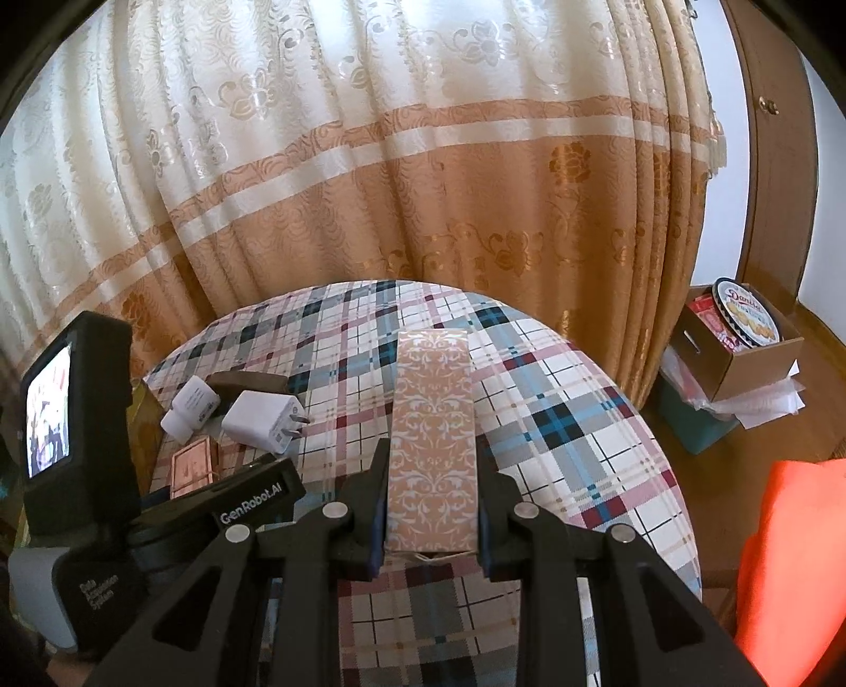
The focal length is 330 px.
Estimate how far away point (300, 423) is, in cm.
21.3
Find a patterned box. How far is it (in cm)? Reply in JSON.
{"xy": [433, 438], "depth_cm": 9.6}
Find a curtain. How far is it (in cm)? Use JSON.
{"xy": [423, 185], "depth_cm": 36.4}
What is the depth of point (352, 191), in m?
0.328
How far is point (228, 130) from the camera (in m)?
0.265
